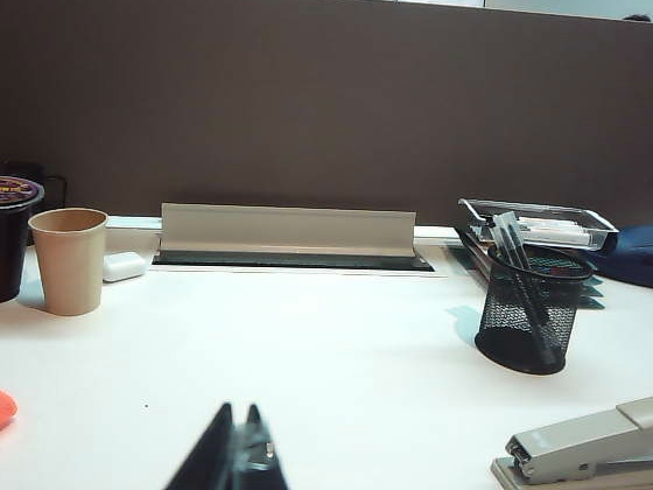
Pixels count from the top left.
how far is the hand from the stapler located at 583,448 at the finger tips About 339 millimetres from the stapler located at 583,448.
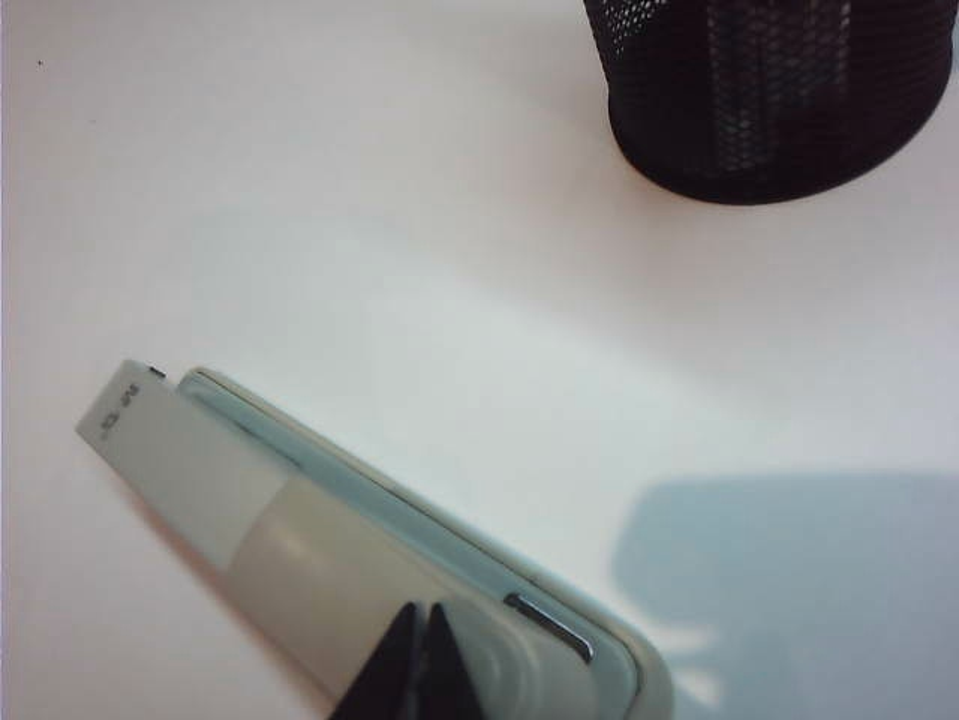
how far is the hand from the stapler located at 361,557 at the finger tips About 25 millimetres from the stapler located at 361,557.
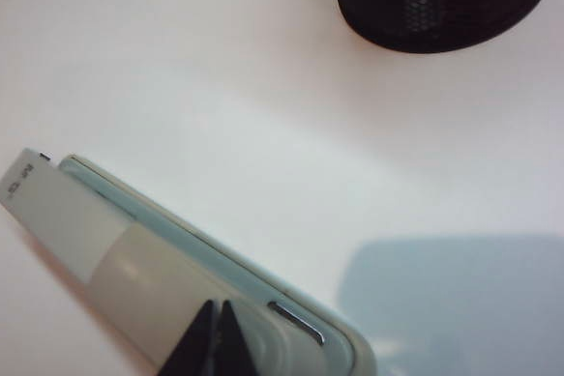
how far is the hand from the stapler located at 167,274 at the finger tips About 26 millimetres from the stapler located at 167,274.
